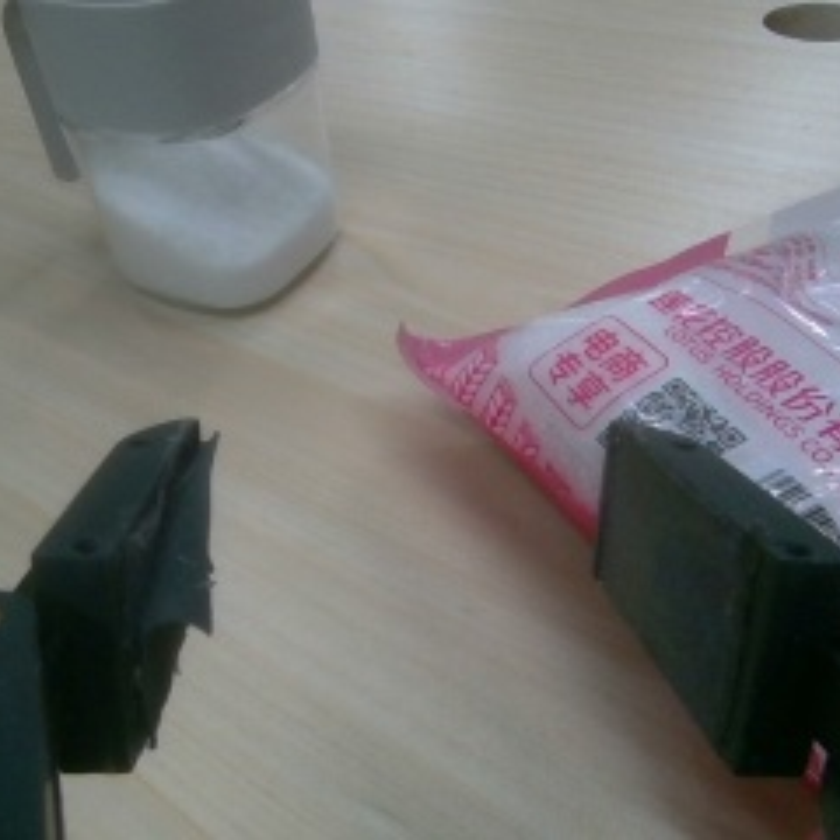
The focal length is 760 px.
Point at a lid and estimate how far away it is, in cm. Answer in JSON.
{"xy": [155, 64], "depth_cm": 20.1}
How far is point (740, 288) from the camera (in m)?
0.170
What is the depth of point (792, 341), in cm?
15.3
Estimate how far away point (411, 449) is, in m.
0.215
